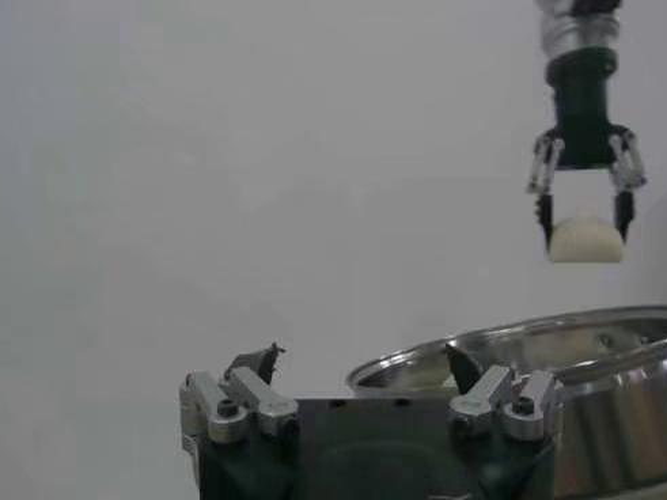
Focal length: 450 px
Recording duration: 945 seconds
Q1. Could you work out the distance between the pot located at (663, 396) and pixel (352, 29) (cm)?
A1. Just about 72 centimeters.

Q2. What's the distance between pixel (42, 220) and pixel (241, 72) (cm)?
A2. Somewhere around 37 centimeters.

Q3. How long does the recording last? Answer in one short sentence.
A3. The recording lasts 945 seconds.

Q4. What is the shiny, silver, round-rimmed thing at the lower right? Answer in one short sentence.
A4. It looks like a metal pot.

Q5. Estimate the distance from the camera to pixel (273, 25). [cm]
A5. 75 centimeters from the camera.

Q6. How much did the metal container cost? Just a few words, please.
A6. Can't tell from a photo.

Q7. distance camera the pot located at (663, 396)
[cm]
A7. Estimated at 25 centimeters.

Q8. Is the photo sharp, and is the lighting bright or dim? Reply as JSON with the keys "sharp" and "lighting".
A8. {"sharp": false, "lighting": "dim"}

